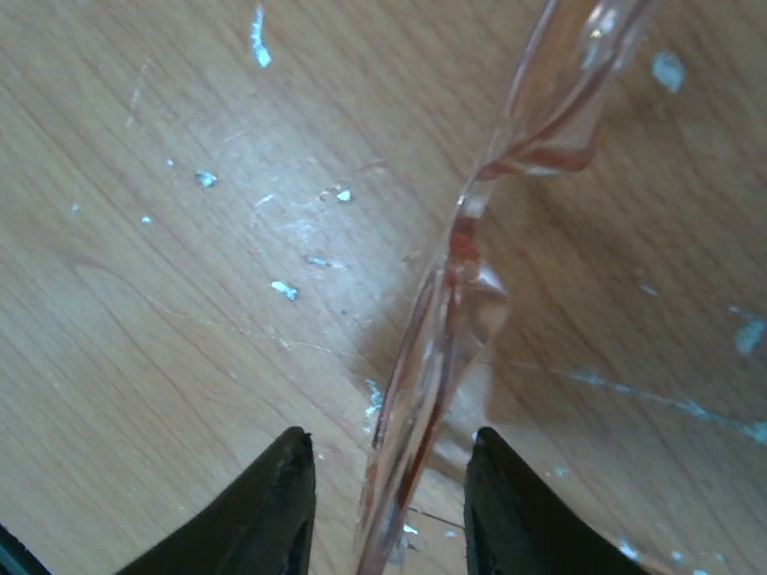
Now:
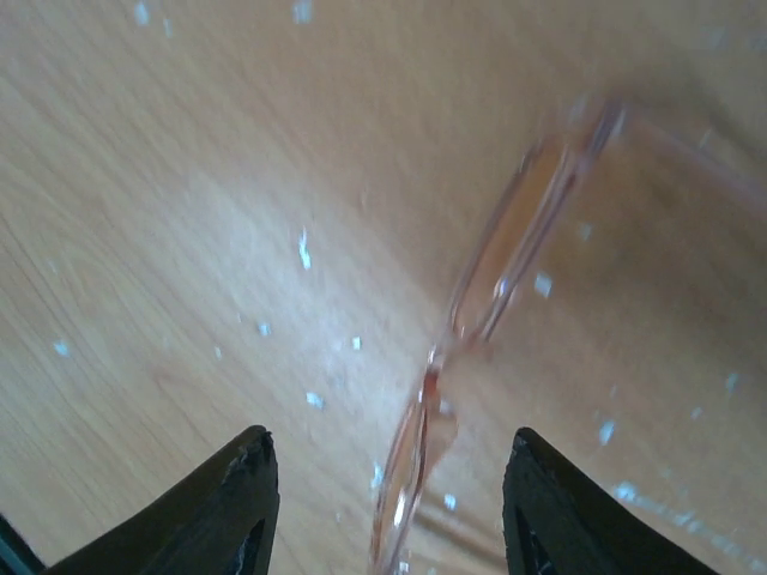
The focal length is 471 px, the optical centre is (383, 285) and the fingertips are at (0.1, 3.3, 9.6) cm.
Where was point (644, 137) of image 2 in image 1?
out of view
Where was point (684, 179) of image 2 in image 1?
out of view
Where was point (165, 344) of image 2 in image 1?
[76, 210]
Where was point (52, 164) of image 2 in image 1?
out of view
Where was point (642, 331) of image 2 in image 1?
out of view
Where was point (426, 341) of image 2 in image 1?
[450, 180]
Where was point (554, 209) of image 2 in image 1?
out of view
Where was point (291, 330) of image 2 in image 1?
[245, 177]
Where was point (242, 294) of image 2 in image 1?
[171, 121]
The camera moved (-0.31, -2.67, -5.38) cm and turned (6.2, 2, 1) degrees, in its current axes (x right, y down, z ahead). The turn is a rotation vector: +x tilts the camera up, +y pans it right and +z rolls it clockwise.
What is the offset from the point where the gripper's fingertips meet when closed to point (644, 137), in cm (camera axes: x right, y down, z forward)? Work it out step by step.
In image 1: out of view, so can't triangulate
Depth by eye ≈ 11.8 cm
Right of the camera = (x − centre x) × depth ÷ focal length = (644 − 383) × 11.8 ÷ 471 = 6.5 cm
Down from the camera = (y − centre y) × depth ÷ focal length = (137 − 285) × 11.8 ÷ 471 = -3.7 cm
Offset = (right, down, depth) − fingertips = (6.5, -3.7, 11.8) − (0.1, 3.3, 9.6) = (6.4, -7.0, 2.2) cm
Between the fingers? no
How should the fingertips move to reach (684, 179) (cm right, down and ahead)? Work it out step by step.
In image 1: out of view, so can't triangulate
Depth by eye ≈ 11.8 cm
Right of the camera ≈ 7.7 cm
Down from the camera ≈ -2.7 cm
Offset = (right, down, depth) − fingertips = (7.7, -2.7, 11.8) − (0.1, 3.3, 9.6) = (7.6, -6.0, 2.2) cm
Between the fingers? no
